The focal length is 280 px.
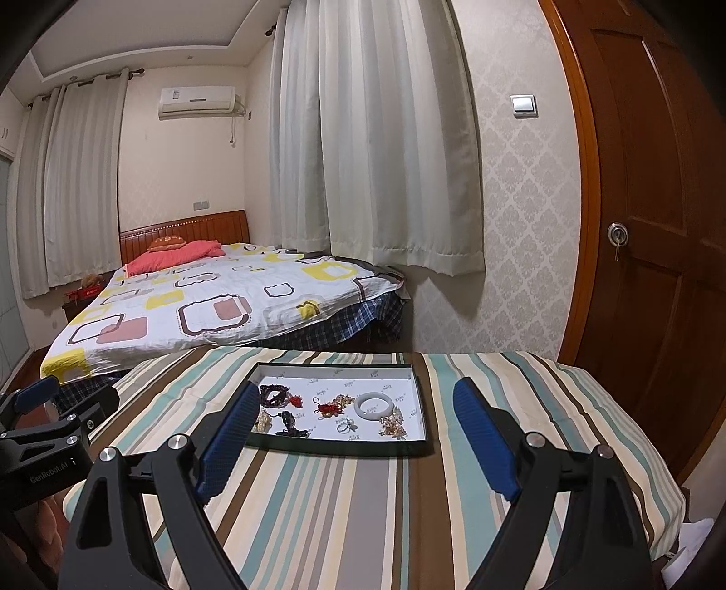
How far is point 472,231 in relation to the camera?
86.2 cm

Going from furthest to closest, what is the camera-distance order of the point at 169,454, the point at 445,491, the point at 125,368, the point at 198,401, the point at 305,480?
1. the point at 125,368
2. the point at 198,401
3. the point at 305,480
4. the point at 445,491
5. the point at 169,454

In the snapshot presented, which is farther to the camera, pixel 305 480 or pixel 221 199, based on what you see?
pixel 221 199

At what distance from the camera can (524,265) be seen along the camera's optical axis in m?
0.783

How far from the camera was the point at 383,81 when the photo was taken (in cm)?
86.9

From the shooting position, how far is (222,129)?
2.250 m

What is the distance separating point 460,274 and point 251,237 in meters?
2.385

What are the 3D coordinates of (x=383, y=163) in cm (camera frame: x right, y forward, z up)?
(11.6, 100.4, 59.5)

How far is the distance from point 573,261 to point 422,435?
2.311 ft

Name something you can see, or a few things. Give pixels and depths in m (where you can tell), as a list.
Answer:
- red knot (325, 409): 0.473 m
- white bangle (373, 405)
- curtains (377, 136): 0.975 m
- wallpaper (527, 204): 0.718 m
- jewelry tray (411, 449): 0.354 m
- tablecloth (345, 508): 0.282 m

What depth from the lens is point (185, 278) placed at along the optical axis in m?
1.318

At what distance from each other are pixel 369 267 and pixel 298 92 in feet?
4.020

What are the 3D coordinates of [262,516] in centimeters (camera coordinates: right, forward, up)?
(-11.6, 26.4, -25.6)

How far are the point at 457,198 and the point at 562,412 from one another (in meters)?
0.714

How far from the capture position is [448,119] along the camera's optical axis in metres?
0.730

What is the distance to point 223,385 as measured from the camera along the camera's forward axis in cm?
53.8

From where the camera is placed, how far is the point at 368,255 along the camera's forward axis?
1205mm

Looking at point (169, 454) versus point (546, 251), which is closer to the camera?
point (169, 454)
